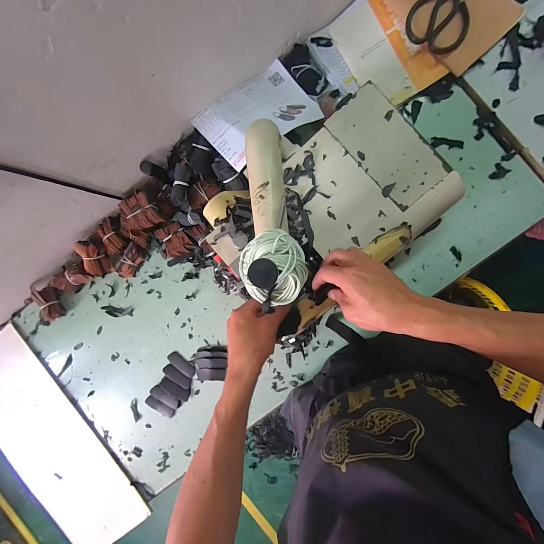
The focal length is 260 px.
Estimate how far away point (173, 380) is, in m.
0.595
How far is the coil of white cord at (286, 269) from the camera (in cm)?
23.6
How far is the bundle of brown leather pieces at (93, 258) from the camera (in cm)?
57.9
